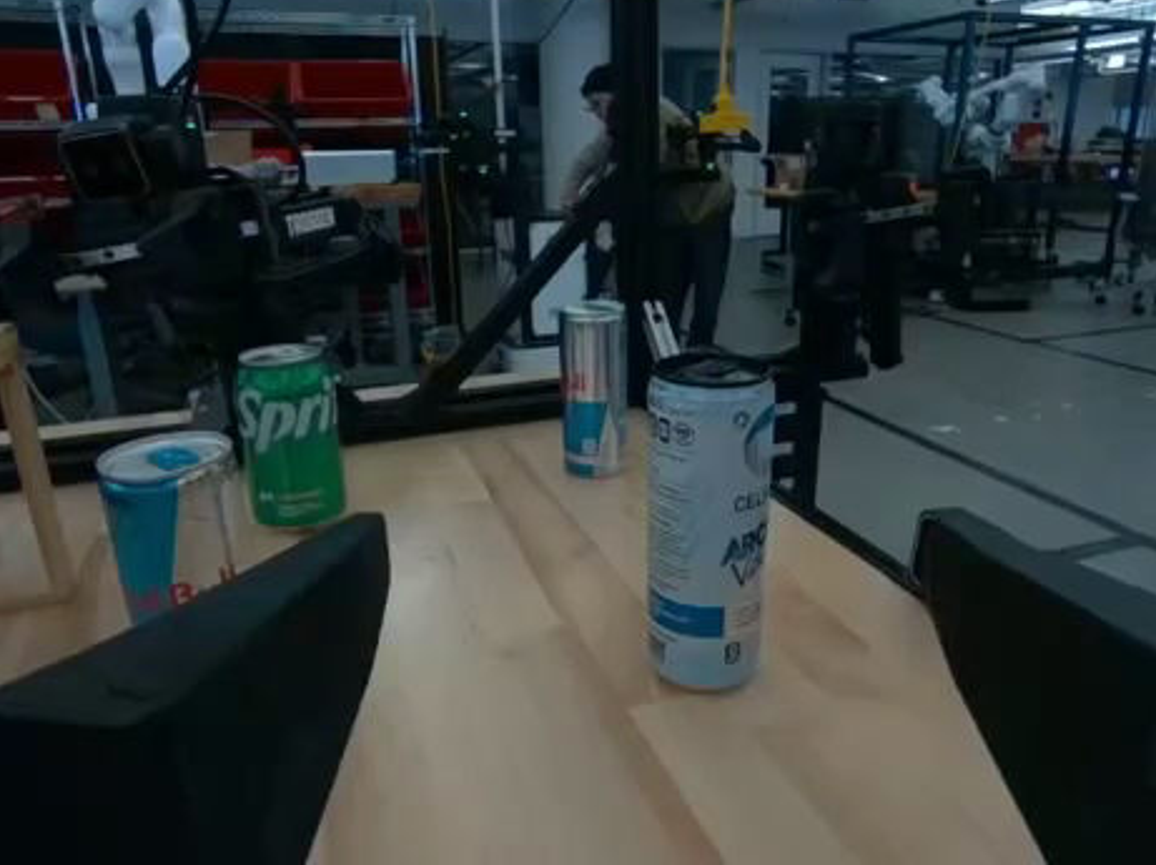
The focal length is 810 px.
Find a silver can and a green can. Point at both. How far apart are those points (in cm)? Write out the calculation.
Silver can: pixel (166, 475), depth ≈ 32.5 cm
Green can: pixel (284, 374), depth ≈ 52.9 cm
Difference in the image plane ≈ 6.1 cm
Depth difference = 52.9 - 32.5 = 20.4 cm
Distance = √(difference in the image plane² + depth difference²) = √(6.1² + 20.4²) = 21.3 cm
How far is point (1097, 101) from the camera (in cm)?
459.2
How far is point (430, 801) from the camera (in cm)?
33.3
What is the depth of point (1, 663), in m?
0.430
